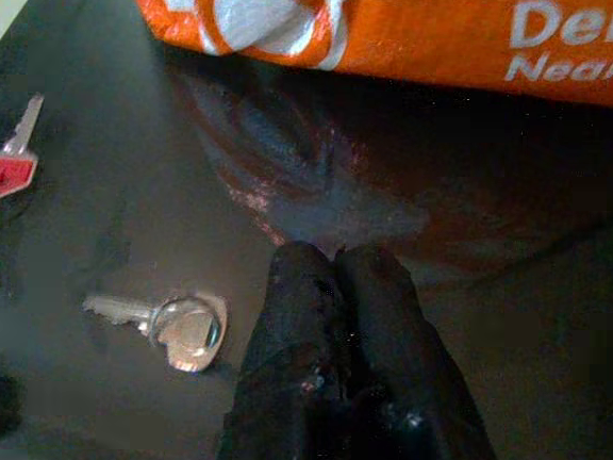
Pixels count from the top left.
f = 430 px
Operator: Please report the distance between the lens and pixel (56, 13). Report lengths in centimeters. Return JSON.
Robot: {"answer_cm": 19.8}
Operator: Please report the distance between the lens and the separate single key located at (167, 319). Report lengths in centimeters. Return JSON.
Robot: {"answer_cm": 14.5}
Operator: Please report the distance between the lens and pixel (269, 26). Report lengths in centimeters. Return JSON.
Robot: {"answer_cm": 16.1}
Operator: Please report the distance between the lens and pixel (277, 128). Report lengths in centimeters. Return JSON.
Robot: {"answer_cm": 17.8}
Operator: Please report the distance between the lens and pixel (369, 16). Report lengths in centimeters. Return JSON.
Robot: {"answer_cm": 14.7}
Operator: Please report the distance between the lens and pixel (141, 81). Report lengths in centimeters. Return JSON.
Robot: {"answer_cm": 18.2}
